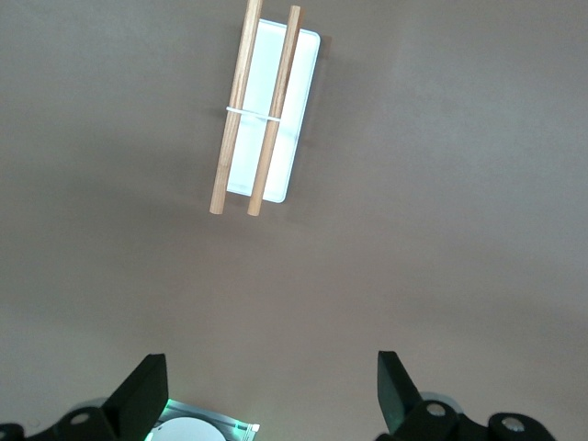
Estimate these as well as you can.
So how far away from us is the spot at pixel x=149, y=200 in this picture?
It's roughly 54.7 cm from the lens.

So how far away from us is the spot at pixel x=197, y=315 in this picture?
It's roughly 59.5 cm from the lens.

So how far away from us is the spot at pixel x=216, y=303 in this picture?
It's roughly 58.9 cm from the lens.

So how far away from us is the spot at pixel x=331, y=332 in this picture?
It's roughly 59.6 cm from the lens.

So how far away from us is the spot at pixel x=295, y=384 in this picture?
It's roughly 62.5 cm from the lens.

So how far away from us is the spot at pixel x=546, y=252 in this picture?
It's roughly 55.0 cm from the lens.

